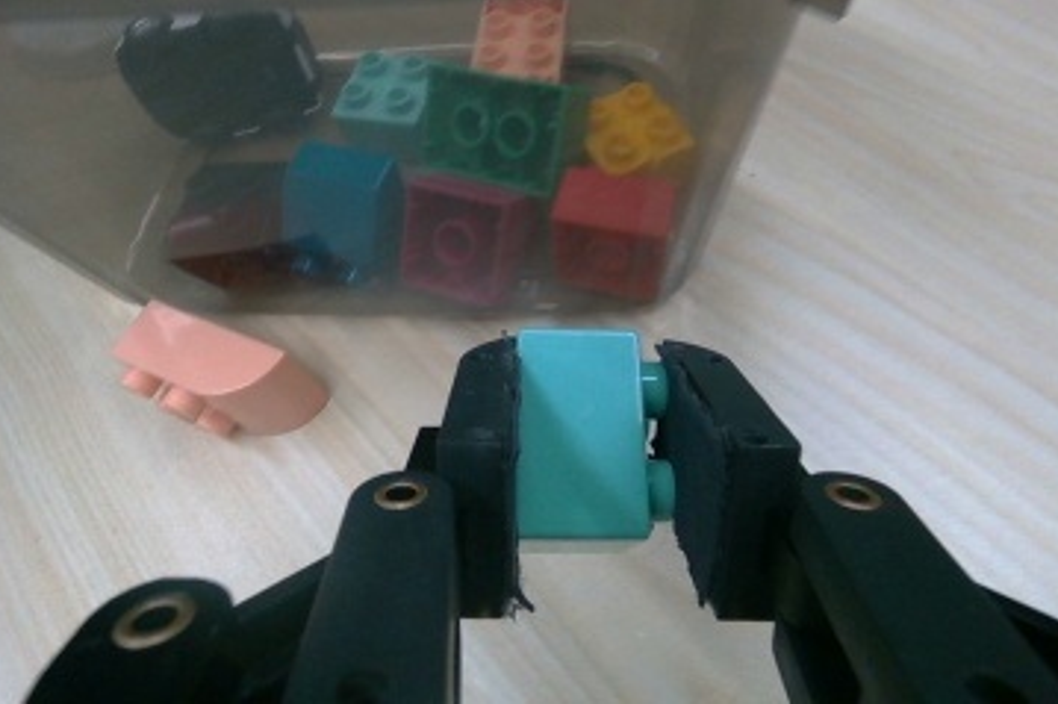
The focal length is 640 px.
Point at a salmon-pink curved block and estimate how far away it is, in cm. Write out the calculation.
Pixel: (222, 375)
Edges: (122, 339), (313, 415)
Size in the image = sqrt((313 - 122)^2 + (415 - 339)^2) = 206 px
Real size ≈ 5.5 cm
Depth = focal length * real size / size in the image = 640 * 5.5 / 206 = 17.1 cm
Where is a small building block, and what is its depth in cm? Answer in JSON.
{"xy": [582, 434], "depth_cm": 9.4}
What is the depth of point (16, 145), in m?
0.138
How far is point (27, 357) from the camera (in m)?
0.214
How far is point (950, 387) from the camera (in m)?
0.180
